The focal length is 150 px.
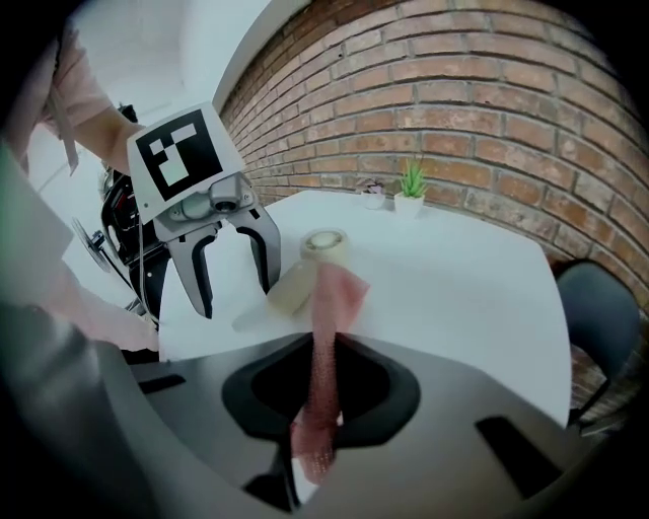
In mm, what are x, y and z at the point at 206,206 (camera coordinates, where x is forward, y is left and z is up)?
(111, 104, 44)

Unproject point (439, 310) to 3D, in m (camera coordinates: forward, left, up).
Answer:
(0.137, -0.123, -0.059)

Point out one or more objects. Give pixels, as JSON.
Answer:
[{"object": "pink cloth", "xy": [336, 295]}]

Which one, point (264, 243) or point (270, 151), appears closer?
point (264, 243)

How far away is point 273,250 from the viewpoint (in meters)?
0.17

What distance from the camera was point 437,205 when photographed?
324 mm

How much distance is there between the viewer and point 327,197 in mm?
509

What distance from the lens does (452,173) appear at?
0.26 metres

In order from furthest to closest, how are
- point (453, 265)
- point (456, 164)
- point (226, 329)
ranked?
1. point (456, 164)
2. point (453, 265)
3. point (226, 329)

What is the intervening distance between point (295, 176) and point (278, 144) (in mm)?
187

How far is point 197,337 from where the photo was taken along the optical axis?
0.500 feet

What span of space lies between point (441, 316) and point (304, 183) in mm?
676

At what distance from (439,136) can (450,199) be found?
0.15 metres

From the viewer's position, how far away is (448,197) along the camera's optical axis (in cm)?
29.4

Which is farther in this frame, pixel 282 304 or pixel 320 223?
pixel 320 223

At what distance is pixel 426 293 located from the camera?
0.16 metres

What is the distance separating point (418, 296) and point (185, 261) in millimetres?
252

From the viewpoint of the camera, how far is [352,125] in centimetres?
35.6
